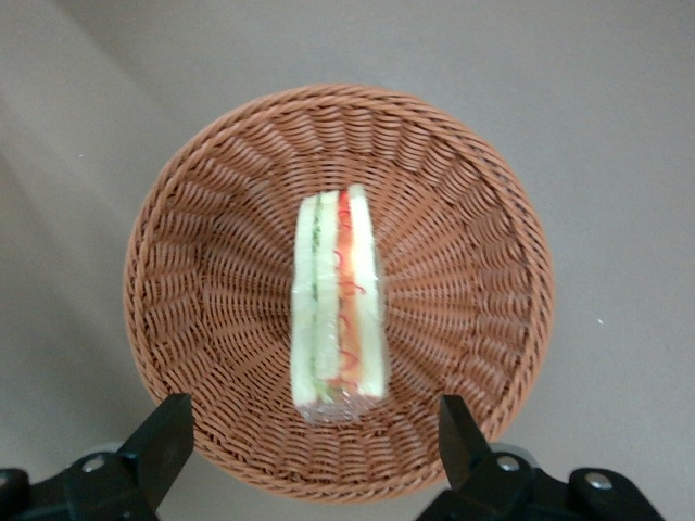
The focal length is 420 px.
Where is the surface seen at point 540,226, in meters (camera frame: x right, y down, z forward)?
(0.123, -0.026, 0.272)

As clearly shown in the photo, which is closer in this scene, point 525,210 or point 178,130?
point 525,210

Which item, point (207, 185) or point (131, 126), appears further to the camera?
point (131, 126)

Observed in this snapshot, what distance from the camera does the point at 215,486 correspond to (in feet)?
1.206

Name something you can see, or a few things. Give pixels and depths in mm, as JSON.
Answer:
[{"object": "sandwich", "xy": [339, 299], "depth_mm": 242}, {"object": "basket", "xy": [218, 282], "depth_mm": 327}]

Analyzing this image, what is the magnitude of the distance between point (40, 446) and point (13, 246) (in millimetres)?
175

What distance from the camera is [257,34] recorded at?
12.30 inches

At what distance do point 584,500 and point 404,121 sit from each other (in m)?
0.231

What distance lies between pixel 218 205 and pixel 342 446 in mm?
209

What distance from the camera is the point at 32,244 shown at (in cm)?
34.0

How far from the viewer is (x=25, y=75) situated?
0.320m

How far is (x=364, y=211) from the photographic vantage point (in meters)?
0.276

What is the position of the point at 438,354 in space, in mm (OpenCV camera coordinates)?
(69, 69, 329)

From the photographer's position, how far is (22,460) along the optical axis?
0.368 m

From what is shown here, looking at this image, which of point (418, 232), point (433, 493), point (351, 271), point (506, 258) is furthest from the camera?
point (433, 493)

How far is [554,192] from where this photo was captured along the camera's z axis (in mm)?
324

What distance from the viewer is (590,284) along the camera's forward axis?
1.094 ft

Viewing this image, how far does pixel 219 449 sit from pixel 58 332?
17.6cm
